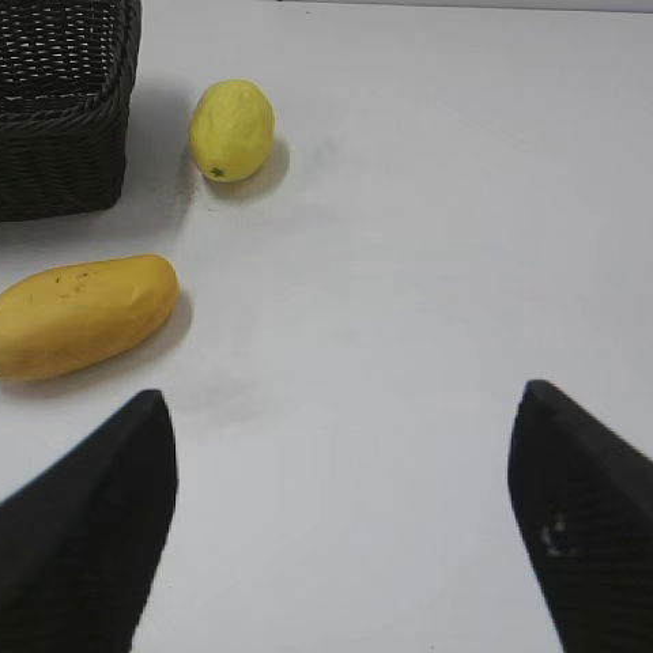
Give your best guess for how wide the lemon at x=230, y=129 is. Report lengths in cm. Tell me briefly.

In reality, the lemon at x=230, y=129 is 5.9 centimetres wide.

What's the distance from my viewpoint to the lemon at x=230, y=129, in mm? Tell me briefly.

The camera sees the lemon at x=230, y=129 at a depth of 463 millimetres.

